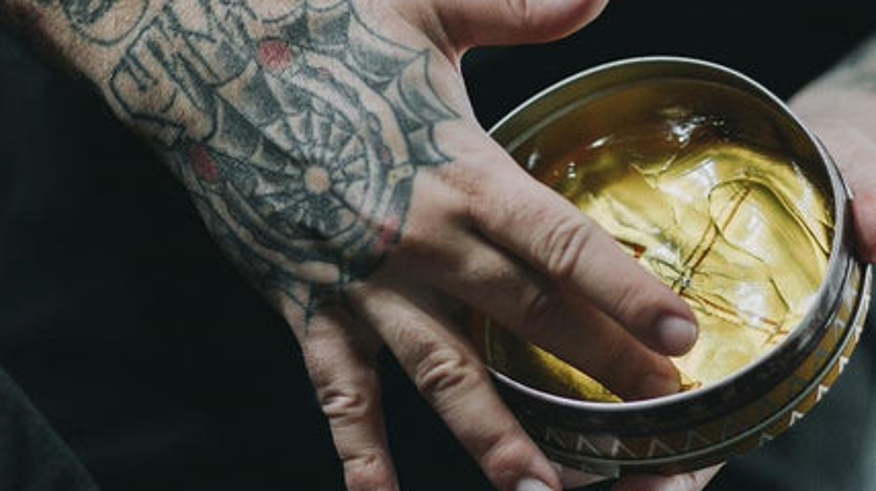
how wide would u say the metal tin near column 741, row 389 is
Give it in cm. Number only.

11.3

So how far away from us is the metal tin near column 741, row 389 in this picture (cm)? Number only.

45.4

